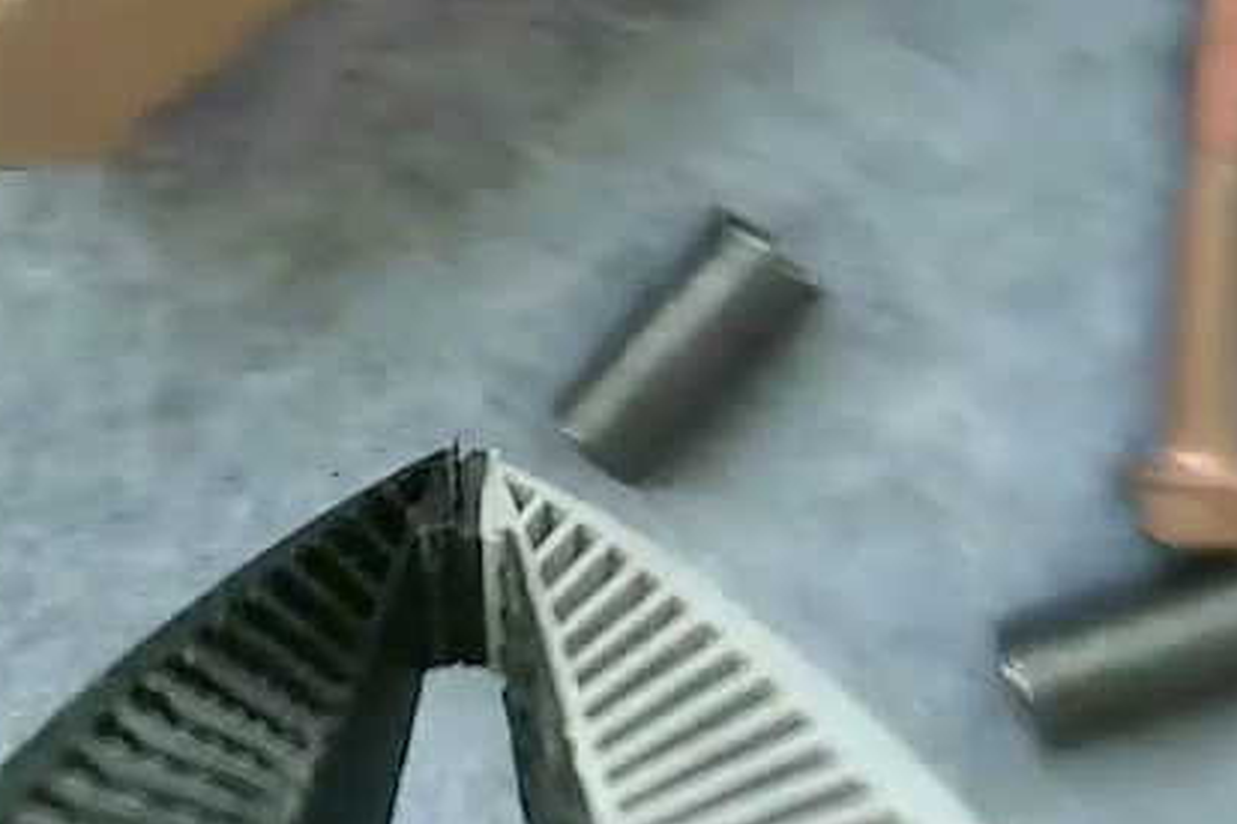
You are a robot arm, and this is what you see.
Prompt: What is the depth value of the dark sleeve? (in millimeters) A rough figure will do.
Response: 164

Prompt: The dark sleeve length? (in millimeters) A rough figure will do.
Response: 34

Prompt: Can I get the width of the dark sleeve? (in millimeters) A rough figure will do.
Response: 16

